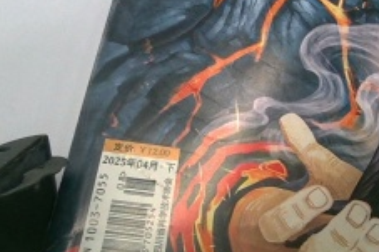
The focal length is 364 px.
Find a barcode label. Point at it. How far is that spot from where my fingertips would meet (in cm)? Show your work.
Where the fingertips would meet: at (245, 160), depth: about 11.2 cm
Barcode label: at (122, 232), depth: about 7.9 cm
Ahead = object depth - fingertip depth = 7.9 - 11.2 = -3.3 cm
Right of the fingertips: about -3.0 cm
Down from the fingertips: about 1.5 cm
Straight-line distance = sqrt(ahead^2 + right^2 + down^2) = sqrt((-3.3)^2 + (-3.0)^2 + 1.5^2) = 4.7 cm
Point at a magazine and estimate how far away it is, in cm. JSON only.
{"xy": [328, 79], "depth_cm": 9.9}
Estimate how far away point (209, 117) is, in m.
0.091
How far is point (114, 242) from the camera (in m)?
0.078
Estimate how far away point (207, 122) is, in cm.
9.1
